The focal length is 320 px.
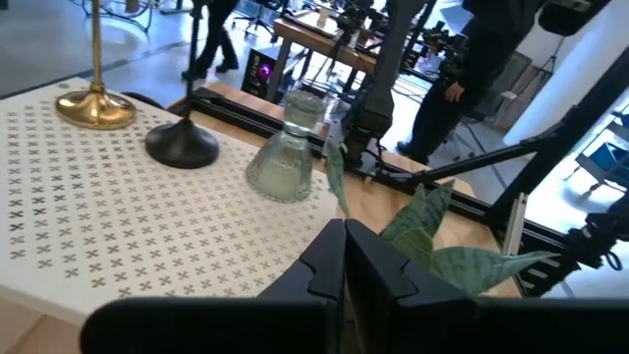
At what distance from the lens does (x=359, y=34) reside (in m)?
2.02

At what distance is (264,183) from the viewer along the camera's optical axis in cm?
31.3

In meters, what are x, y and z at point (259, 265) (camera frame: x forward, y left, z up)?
(0.256, 0.045, -0.068)

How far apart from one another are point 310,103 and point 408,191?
513mm

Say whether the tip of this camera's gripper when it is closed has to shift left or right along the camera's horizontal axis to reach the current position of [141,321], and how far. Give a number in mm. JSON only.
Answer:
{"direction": "left", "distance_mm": 30}

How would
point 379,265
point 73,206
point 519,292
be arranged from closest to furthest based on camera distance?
1. point 379,265
2. point 73,206
3. point 519,292

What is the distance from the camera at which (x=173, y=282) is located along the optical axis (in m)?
0.21

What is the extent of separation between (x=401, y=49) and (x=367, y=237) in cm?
60.9

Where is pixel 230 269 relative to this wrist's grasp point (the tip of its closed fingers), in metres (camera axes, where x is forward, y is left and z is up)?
(0.133, 0.076, -0.049)

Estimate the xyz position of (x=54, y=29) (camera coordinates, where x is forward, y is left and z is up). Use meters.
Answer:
(2.528, 2.103, 1.214)

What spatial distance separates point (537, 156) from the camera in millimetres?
659

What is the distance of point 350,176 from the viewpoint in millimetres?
716

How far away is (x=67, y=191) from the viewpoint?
0.771 ft

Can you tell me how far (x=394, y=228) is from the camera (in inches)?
11.42

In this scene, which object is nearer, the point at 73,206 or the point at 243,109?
the point at 73,206

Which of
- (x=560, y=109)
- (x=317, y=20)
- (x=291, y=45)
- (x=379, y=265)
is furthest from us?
(x=560, y=109)

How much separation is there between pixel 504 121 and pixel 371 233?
4.89 metres

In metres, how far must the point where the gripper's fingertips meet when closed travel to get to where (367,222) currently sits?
0.50

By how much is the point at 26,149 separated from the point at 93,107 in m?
0.07

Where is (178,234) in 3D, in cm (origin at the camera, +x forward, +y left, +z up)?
(24.6, 10.7, -4.2)

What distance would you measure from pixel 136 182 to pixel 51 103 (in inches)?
5.22

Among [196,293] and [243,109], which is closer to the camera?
[196,293]

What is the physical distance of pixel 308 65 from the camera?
9.894 ft

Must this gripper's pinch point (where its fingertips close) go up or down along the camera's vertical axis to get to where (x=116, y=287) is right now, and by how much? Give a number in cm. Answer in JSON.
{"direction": "down", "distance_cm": 4.8}

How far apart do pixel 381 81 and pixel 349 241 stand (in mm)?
602

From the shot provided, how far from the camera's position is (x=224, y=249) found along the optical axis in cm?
25.4

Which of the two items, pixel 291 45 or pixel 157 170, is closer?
pixel 157 170
